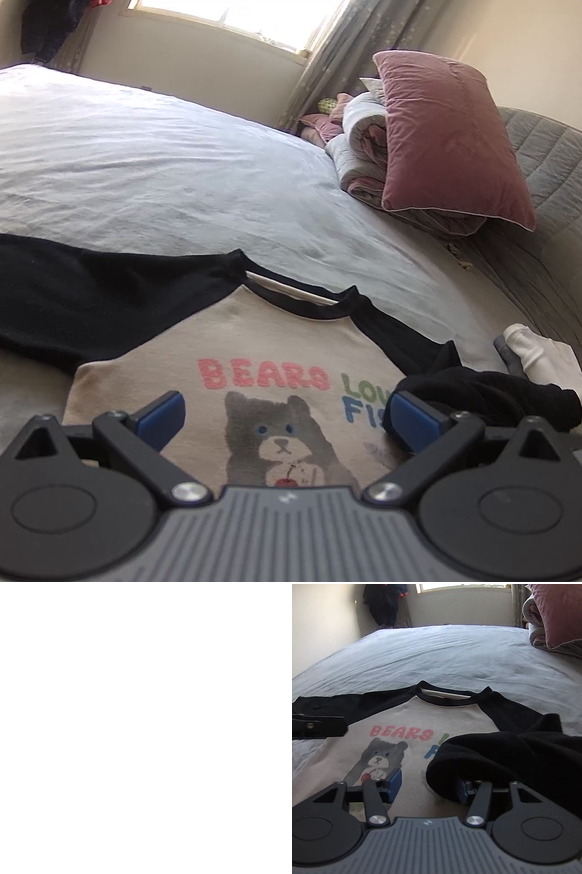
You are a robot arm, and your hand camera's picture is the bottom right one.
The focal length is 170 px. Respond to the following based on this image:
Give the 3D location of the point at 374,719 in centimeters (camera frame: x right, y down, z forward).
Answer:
(-11.7, -1.8, 29.7)

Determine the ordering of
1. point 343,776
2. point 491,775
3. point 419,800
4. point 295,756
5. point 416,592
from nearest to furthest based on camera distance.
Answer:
point 491,775 < point 419,800 < point 343,776 < point 295,756 < point 416,592

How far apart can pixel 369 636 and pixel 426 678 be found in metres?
1.387

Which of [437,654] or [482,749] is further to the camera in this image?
[437,654]

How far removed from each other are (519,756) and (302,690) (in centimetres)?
84.3

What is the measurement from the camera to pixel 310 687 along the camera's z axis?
1.832 ft

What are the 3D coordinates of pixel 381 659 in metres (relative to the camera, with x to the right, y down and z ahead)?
(-0.229, -0.288, 0.620)

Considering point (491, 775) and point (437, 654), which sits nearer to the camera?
point (491, 775)

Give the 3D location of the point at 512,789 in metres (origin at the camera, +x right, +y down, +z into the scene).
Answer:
(0.040, 0.032, 0.077)

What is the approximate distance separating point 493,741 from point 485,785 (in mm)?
49

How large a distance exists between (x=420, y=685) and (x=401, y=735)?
0.148m

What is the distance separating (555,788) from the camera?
0.366 feet

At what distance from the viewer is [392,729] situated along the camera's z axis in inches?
10.67

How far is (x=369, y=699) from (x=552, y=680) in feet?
1.493

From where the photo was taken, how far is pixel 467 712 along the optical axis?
0.281m

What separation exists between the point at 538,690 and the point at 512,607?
6.899 feet

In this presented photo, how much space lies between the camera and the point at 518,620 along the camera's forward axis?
154.3cm

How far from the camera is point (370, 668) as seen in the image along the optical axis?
0.557 meters

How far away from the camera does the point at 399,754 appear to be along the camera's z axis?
22.6 centimetres

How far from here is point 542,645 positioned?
0.573 metres

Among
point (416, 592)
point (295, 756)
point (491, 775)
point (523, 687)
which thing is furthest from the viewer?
point (416, 592)

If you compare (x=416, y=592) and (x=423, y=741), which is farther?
(x=416, y=592)

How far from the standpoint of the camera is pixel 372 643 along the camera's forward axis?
3.354 ft
